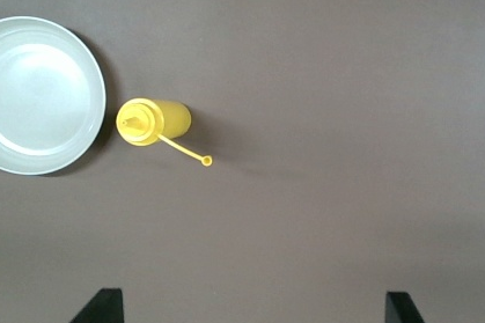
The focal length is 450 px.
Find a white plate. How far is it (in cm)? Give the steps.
Position in the image: (26, 85)
Edge pixels: (26, 17), (26, 174)
Size in the image = 174 - 17 = 157 px
Real size ≈ 19.7 cm
Distance = focal length · real size / size in the image = 450 · 19.7 / 157 = 56.5 cm
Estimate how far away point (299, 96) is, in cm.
58.4
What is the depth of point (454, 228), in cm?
59.9
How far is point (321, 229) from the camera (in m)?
0.60
